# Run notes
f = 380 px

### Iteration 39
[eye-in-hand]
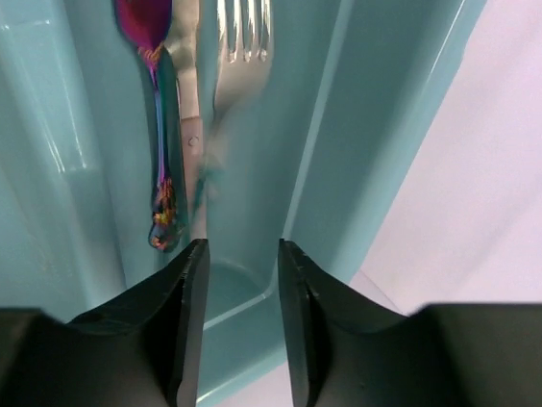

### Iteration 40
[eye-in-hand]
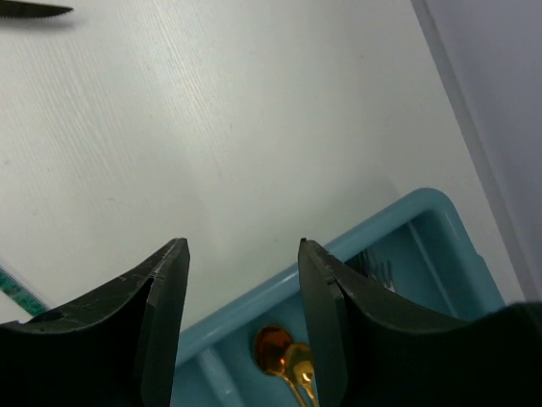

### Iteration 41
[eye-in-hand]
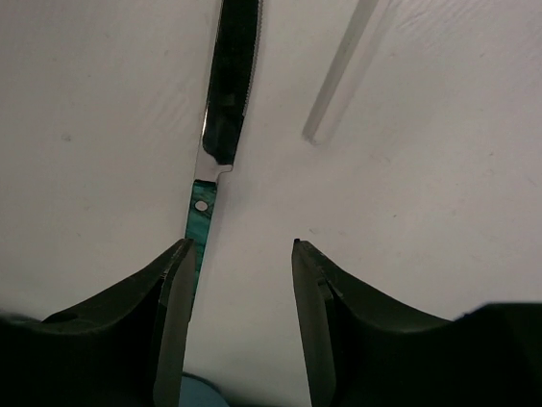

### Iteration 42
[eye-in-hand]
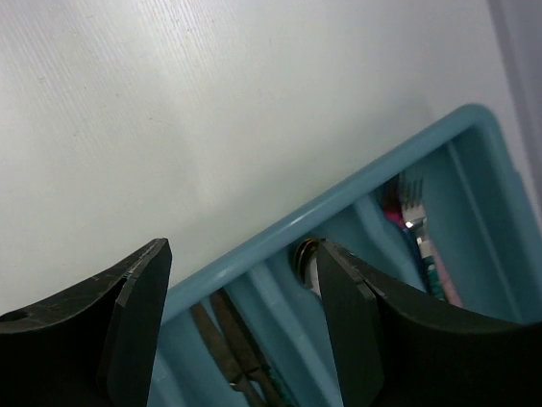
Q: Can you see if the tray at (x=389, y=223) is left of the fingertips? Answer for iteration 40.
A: no
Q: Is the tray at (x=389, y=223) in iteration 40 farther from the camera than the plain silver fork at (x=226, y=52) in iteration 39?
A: yes
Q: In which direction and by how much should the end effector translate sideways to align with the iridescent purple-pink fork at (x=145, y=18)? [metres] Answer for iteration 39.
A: 0.037 metres to the left
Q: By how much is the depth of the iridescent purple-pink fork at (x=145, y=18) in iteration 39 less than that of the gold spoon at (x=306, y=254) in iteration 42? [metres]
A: 0.230 metres
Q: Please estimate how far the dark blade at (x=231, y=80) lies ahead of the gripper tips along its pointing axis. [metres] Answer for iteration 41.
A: 0.053 metres
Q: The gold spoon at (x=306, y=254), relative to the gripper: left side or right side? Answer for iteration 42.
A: right
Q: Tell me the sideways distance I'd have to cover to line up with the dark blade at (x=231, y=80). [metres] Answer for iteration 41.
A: 0.005 metres to the left
